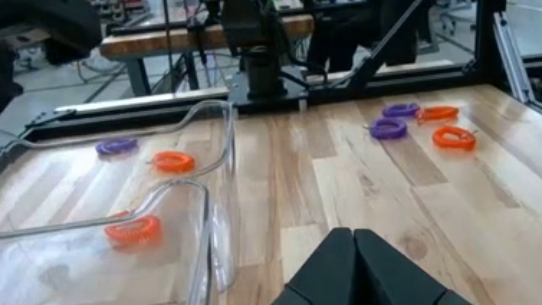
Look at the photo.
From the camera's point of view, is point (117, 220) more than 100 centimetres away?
no
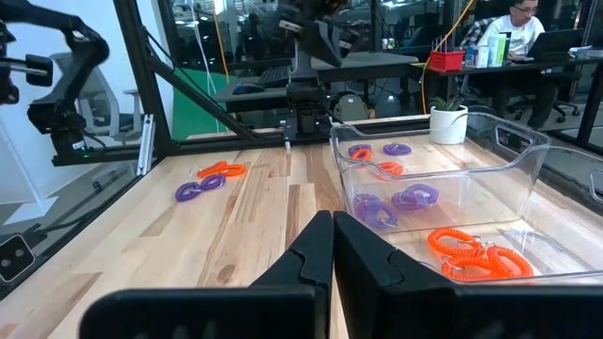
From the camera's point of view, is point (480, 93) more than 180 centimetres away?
yes
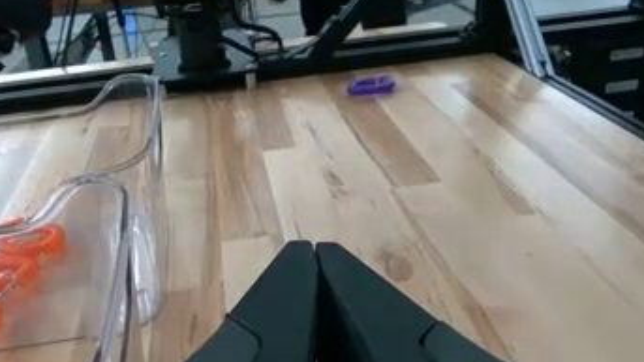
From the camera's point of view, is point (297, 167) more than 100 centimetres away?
no
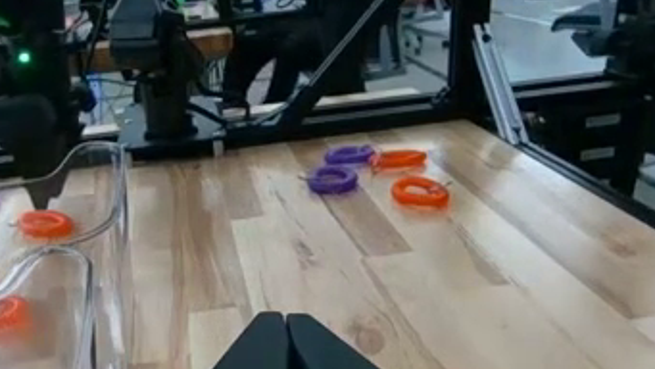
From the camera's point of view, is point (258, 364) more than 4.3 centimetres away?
yes
